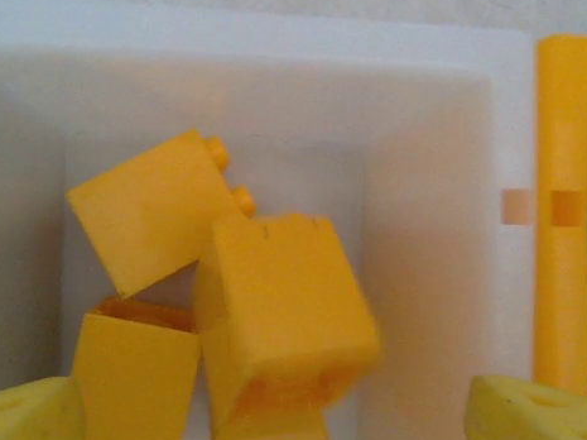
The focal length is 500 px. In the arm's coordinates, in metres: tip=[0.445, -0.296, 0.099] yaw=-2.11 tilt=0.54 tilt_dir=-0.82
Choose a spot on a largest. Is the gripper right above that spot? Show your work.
Largest: at (283, 315)
Spot straight below the gripper: (265, 388)
Gap right in the picture ≈ 0.004 m
Gap up in the picture ≈ 0.014 m
Picture right, in the arm's axes = (cos(yaw), sin(yaw)) = (cos(-2.11), sin(-2.11)) = (-0.513, -0.858)
Picture up, in the arm's axes = (-sin(yaw), cos(yaw)) = (0.858, -0.513)
Move = gap right * picture right + gap up * picture up = 0.004 * (-0.513, -0.858) + 0.014 * (0.858, -0.513) = (0.010, -0.011) m
Goal = tip + move = (0.445, -0.296) + (0.010, -0.011) = (0.455, -0.307) m
Length of the move = sqrt(0.010^2 + (-0.011)^2) = 0.015 m
Lined up (within 0.02 m)? 0.015 < 0.02, so yes
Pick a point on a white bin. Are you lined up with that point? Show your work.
White bin: at (428, 228)
Spot straight below the gripper: (265, 388)
Gap right in the picture ≈ 0.042 m
Gap up in the picture ≈ 0.033 m
Picture right, in the arm's axes = (cos(yaw), sin(yaw)) = (cos(-2.11), sin(-2.11)) = (-0.513, -0.858)
Picture up, in the arm's axes = (-sin(yaw), cos(yaw)) = (0.858, -0.513)
Move = gap right * picture right + gap up * picture up = 0.042 * (-0.513, -0.858) + 0.033 * (0.858, -0.513) = (0.007, -0.053) m
Goal = tip + move = (0.445, -0.296) + (0.007, -0.053) = (0.452, -0.349) m
Length of the move = sqrt(0.007^2 + (-0.053)^2) = 0.053 m
Lined up (within 0.02 m)? 0.053 >= 0.02, so no
